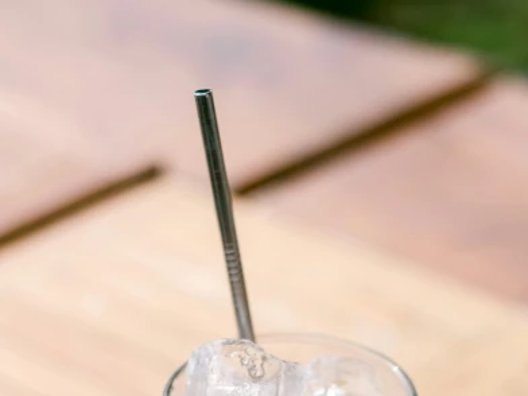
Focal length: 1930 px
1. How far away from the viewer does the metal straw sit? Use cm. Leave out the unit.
67.2
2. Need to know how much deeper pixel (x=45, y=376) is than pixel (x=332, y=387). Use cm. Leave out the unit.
27.0
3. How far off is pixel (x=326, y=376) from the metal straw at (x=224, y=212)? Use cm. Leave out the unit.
8.5
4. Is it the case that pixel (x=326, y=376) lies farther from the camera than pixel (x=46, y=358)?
no
